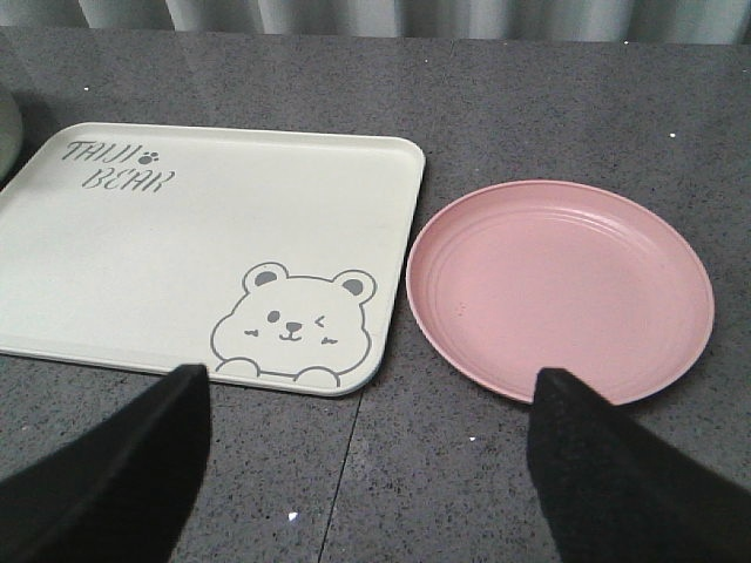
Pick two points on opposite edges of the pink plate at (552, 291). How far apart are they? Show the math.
True size ≈ 19.3 cm
Edges: (408, 288), (712, 295)
Apparent size = √((712 - 408)² + (295 - 288)²) = 304 px
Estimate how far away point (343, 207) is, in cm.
49.0
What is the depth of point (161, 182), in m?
0.53
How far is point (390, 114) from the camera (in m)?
0.59
